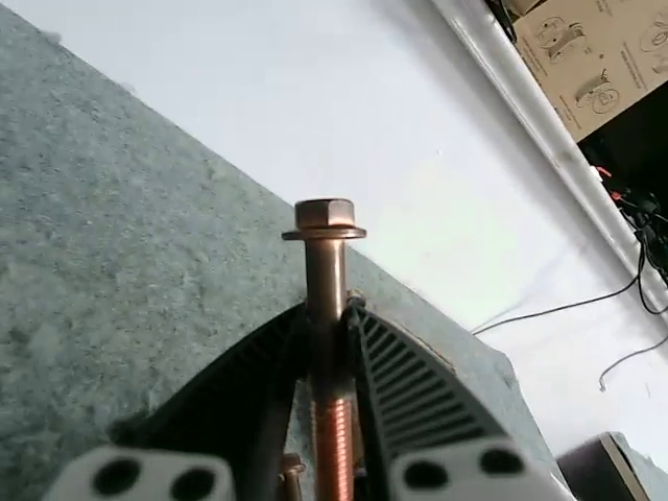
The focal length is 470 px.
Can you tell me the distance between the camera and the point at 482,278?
26.04 inches

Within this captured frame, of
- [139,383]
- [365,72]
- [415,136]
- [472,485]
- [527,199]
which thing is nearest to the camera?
[472,485]

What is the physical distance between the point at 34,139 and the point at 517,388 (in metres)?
0.711

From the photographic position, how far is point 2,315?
0.208 meters

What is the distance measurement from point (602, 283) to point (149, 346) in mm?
688

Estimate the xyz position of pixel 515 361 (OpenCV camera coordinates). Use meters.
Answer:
(0.317, 0.192, 0.823)

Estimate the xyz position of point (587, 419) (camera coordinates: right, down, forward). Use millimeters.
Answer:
(555, 367, 1031)

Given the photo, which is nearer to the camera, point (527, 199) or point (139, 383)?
point (139, 383)

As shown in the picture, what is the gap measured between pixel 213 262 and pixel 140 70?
0.606 ft

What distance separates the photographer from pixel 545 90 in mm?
519

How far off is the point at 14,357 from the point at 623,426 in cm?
126.6

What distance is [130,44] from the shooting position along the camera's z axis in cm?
38.5

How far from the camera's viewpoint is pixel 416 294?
0.657 meters

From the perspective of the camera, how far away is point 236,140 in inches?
17.96

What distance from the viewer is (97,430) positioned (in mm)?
208

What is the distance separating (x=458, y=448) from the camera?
0.253ft

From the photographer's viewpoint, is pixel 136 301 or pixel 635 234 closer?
pixel 136 301
